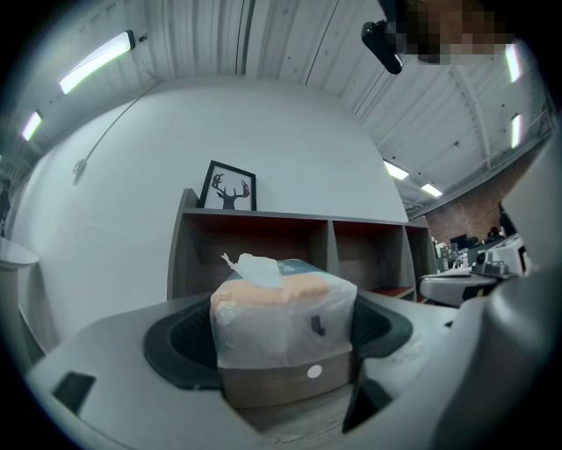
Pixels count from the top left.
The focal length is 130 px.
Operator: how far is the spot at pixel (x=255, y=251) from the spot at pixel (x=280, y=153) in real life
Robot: 16.3 inches
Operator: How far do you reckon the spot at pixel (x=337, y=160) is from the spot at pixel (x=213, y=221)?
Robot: 24.4 inches
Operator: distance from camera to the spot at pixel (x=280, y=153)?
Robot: 20.4 inches
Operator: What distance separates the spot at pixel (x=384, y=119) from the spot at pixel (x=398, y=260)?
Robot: 80.6 inches
